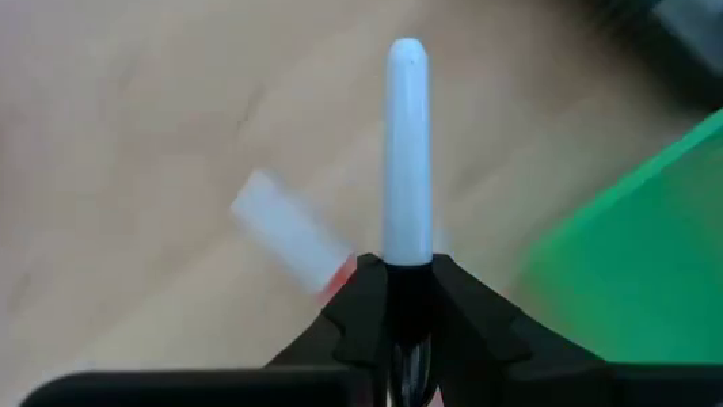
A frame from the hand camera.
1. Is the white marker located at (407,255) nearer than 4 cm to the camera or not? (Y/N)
N
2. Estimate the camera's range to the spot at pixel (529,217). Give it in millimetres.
203 mm
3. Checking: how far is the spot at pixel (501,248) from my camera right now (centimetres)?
19.9 cm
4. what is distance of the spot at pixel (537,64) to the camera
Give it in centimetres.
21.3 cm
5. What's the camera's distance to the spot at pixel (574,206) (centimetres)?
20.7 cm
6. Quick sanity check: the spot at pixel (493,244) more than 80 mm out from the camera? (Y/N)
Y
